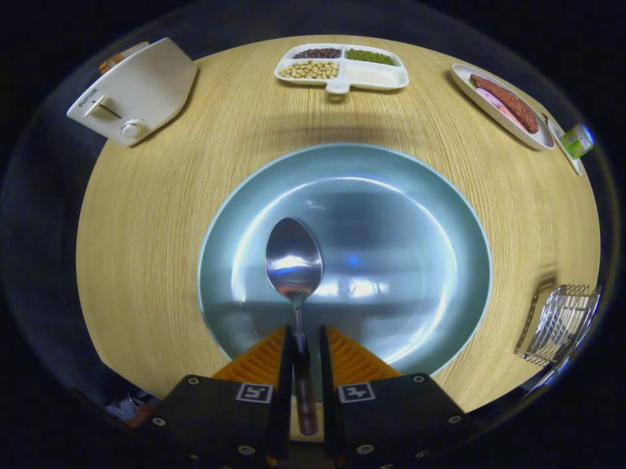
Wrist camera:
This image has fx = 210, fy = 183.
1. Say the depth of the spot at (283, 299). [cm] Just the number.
14.9
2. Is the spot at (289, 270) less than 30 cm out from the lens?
Yes.
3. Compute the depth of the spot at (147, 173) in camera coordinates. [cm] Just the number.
20.0
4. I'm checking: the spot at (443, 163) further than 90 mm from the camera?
Yes.
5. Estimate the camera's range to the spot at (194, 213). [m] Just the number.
0.179
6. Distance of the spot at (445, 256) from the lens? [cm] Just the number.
13.9
